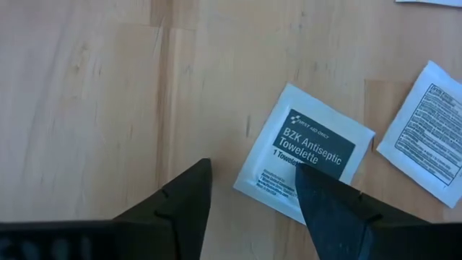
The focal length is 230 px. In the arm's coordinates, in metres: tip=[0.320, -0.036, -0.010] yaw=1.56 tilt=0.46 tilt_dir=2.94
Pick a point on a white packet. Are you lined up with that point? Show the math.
White packet: pixel (310, 136)
Where the gripper would land: (254, 172)
Gap right in the image ≈ 0.021 m
Gap up in the image ≈ 0.016 m
Image right, in the arm's axes = (cos(yaw), sin(yaw)) = (cos(1.56), sin(1.56)) = (0.011, 1.000)
Image up, in the arm's axes = (-sin(yaw), cos(yaw)) = (-1.000, 0.011)
Move = gap right × image right + gap up × image up = 0.021 × (0.011, 1.000) + 0.016 × (-1.000, 0.011) = (-0.016, 0.021) m
Goal = tip + move = (0.320, -0.036) + (-0.016, 0.021) = (0.304, -0.015) m
Distance to move = √((-0.016)² + 0.021²) = 0.026 m
Lined up (within 0.02 m)? 0.026 ≥ 0.02, so no
